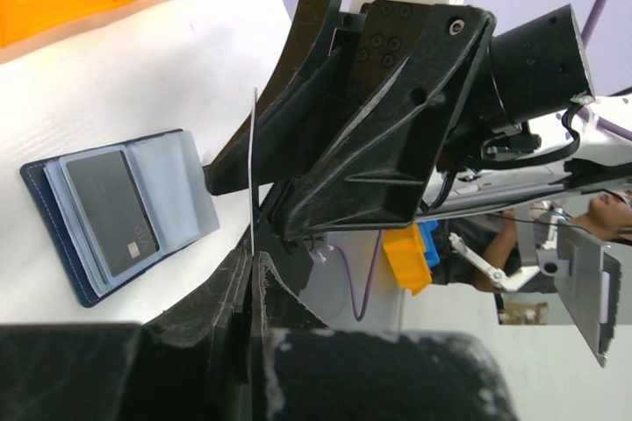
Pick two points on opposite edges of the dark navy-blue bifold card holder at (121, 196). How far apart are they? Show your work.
Physical size ≈ 9.9 cm
Edge pixels: (102, 147), (155, 263)
Apparent size = sqrt((155 - 102)^2 + (263 - 147)^2) = 128 px
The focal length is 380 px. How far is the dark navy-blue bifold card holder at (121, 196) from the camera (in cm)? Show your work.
Depth = focal length * physical size / apparent size = 380 * 9.9 / 128 = 29.4 cm
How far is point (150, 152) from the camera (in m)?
0.323
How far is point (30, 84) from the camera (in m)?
0.253
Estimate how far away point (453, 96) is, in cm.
16.9
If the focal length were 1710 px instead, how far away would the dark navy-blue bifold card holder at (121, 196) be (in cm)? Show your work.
Depth = focal length * physical size / apparent size = 1710 * 9.9 / 128 = 132.3 cm
